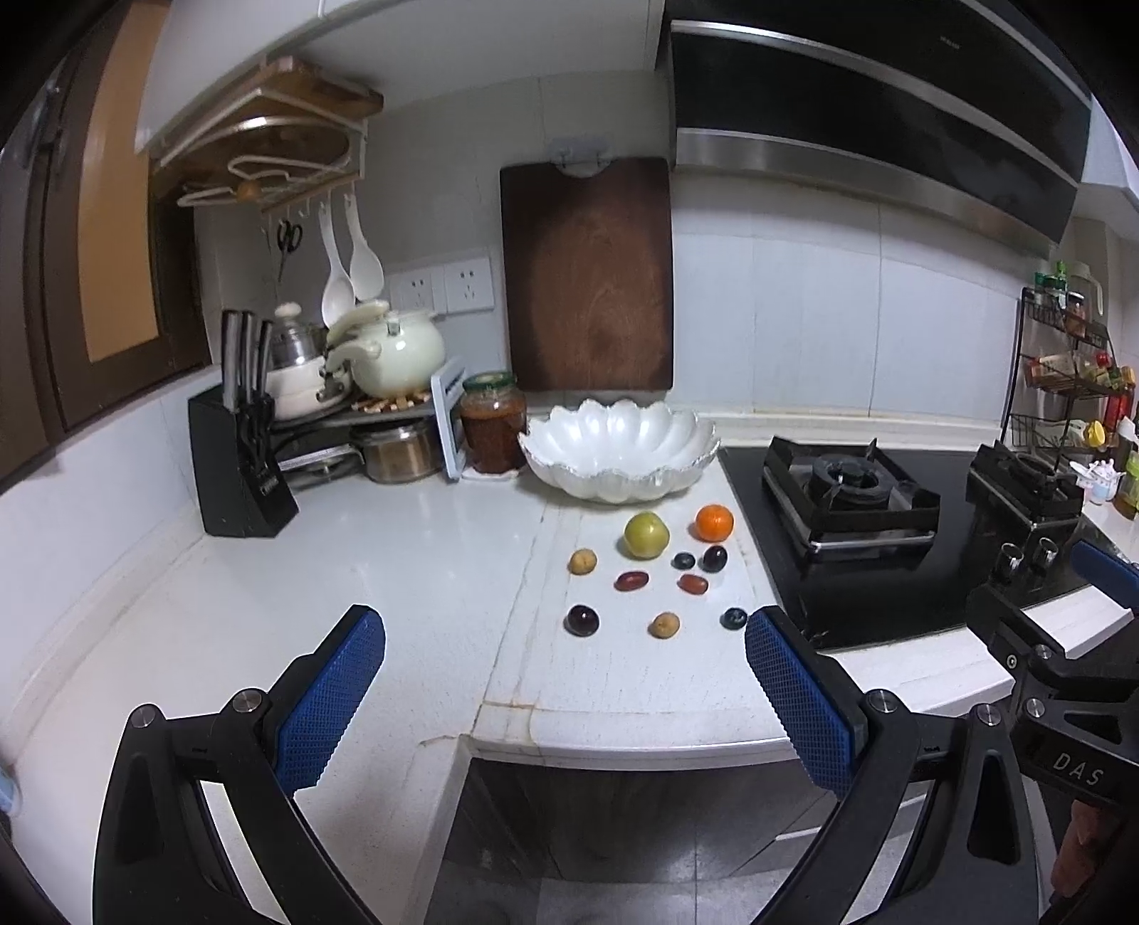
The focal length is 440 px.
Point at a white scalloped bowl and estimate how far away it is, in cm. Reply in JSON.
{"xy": [618, 456], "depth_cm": 68.2}
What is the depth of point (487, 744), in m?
0.28
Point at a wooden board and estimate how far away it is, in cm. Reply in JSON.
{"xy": [588, 275], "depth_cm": 62.9}
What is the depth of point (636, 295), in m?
0.63
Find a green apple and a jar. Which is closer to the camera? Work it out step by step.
Green apple: pixel (645, 536), depth ≈ 44.1 cm
Jar: pixel (492, 422), depth ≈ 62.1 cm
Compare the depths: 44.1 < 62.1
Answer: green apple
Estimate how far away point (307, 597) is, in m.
0.43
